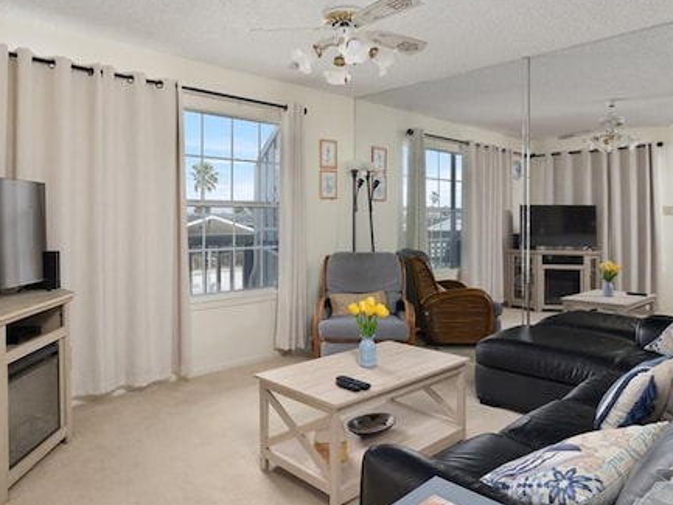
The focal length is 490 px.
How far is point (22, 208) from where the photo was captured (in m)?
2.65

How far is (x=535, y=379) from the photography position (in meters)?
3.14

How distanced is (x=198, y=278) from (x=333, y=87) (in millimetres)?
2251

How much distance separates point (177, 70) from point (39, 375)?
2.40 metres

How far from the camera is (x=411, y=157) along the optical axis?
191 inches

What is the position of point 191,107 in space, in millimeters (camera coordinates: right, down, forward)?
(-1177, -1173, 3840)

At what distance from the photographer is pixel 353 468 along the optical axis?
7.90 feet

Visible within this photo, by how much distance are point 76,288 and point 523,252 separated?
339 centimetres

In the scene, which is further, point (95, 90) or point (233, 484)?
point (95, 90)

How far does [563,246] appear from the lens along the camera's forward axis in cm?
391

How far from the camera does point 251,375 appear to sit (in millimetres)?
4022

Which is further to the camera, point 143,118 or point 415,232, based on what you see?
point 415,232

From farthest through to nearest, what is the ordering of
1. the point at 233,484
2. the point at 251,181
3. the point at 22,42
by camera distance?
the point at 251,181, the point at 22,42, the point at 233,484

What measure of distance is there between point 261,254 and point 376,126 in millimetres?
1789

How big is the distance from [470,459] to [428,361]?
1.06m

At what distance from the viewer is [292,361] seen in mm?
4432

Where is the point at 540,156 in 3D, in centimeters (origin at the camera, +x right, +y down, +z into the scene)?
(160, -77, 394)

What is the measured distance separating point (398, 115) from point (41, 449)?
156 inches

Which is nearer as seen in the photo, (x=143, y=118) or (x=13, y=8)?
(x=13, y=8)

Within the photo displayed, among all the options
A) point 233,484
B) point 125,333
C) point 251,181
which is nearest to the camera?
point 233,484

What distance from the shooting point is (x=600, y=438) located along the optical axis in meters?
1.32

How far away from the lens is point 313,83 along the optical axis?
4520mm

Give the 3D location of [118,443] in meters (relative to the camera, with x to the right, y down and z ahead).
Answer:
(-1.24, 1.08, 2.77)
